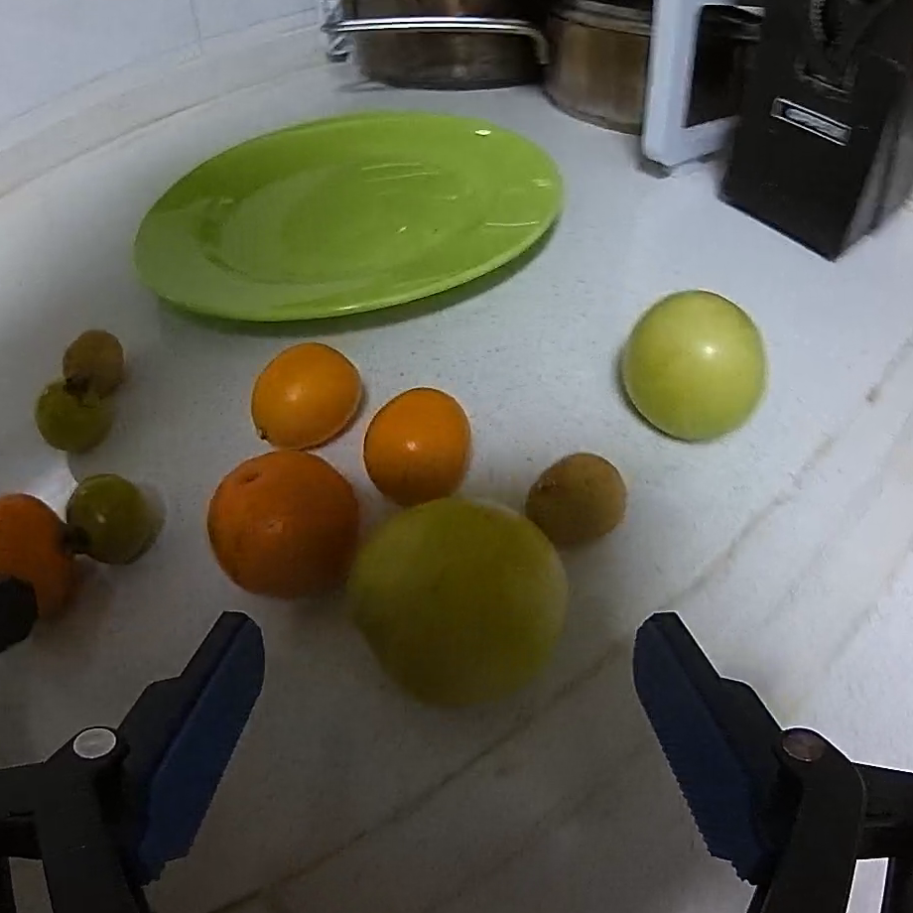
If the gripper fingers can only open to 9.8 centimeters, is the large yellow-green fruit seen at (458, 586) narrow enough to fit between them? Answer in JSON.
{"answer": true}
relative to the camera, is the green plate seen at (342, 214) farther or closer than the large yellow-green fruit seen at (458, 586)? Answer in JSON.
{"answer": "farther"}
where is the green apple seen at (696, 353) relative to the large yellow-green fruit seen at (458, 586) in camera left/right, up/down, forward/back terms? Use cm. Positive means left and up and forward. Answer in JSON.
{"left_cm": -7.3, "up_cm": 5.7, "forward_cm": 5.3}
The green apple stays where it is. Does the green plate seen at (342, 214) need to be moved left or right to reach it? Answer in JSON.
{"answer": "right"}
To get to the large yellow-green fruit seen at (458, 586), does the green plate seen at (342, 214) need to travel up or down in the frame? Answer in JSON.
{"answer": "down"}
